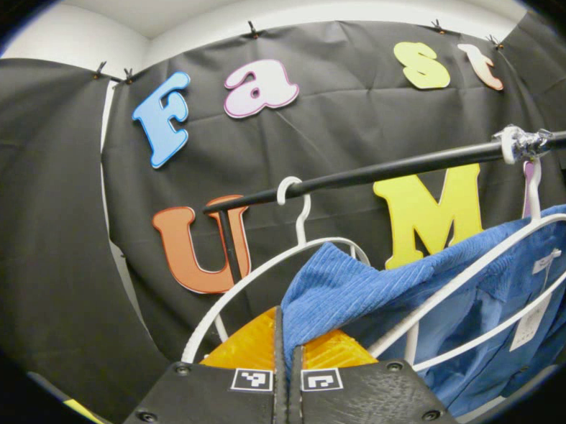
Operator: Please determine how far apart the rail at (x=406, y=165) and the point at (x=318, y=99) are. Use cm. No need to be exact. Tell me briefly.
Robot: ~46 cm
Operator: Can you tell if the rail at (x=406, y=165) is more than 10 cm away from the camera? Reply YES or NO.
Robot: YES.
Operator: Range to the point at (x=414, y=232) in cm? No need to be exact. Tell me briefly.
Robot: 50 cm.
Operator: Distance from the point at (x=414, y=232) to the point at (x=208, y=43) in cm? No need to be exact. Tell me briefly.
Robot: About 100 cm apart.
